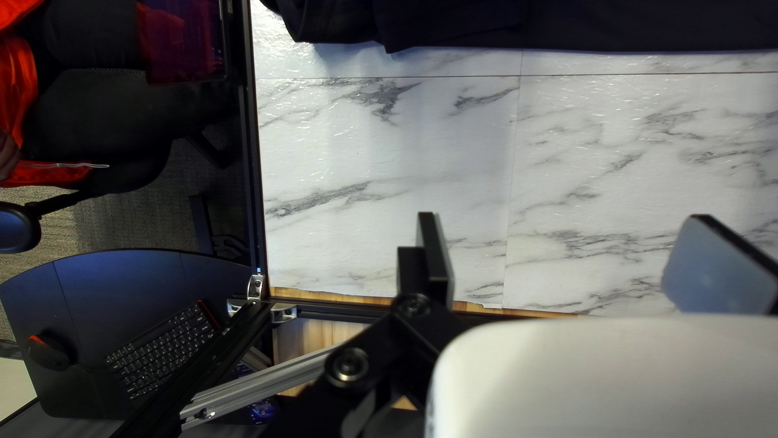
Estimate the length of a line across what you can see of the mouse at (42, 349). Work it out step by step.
Real size ≈ 10.1 cm
Opposite edges: (27, 340), (69, 365)
Apparent size = sqrt((69 - 27)^2 + (365 - 340)^2) = 49 px
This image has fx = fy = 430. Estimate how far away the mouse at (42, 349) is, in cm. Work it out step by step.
Depth = focal length * real size / apparent size = 430 * 10.1 / 49 = 88.6 cm
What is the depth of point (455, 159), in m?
0.496
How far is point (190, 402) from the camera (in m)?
0.388
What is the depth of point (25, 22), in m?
0.822
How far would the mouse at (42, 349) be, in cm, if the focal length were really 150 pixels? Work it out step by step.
Depth = focal length * real size / apparent size = 150 * 10.1 / 49 = 30.9 cm
